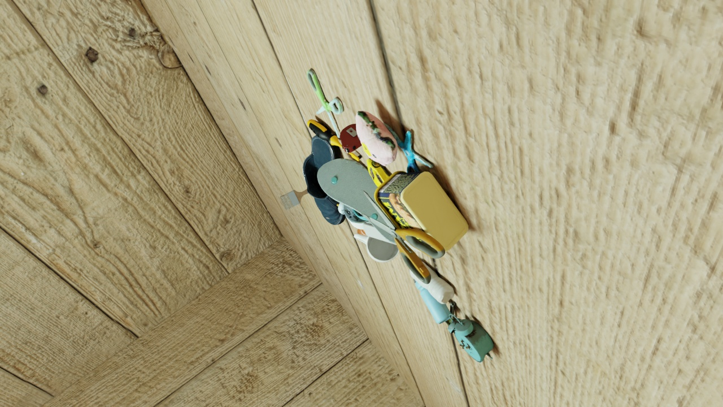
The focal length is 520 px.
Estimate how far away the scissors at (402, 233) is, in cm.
90.1
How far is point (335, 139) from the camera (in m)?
1.150
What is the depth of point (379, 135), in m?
0.846
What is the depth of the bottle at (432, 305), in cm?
120.5
